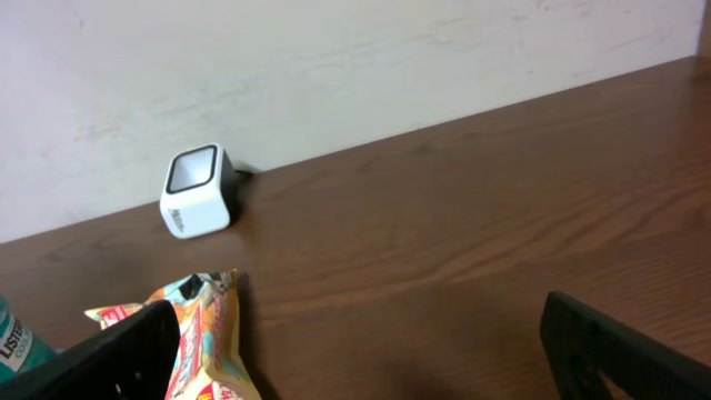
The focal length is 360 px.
Prompt: If the camera wanted to lean toward the blue bottle at (x=26, y=351), which way would it lean, right or left?
Response: left

Prompt: If you swept your gaze across the photo from one side edge to the other, which edge, right or left, should you start from to reach the yellow snack bag at (x=208, y=377) as early as possible?
Response: left

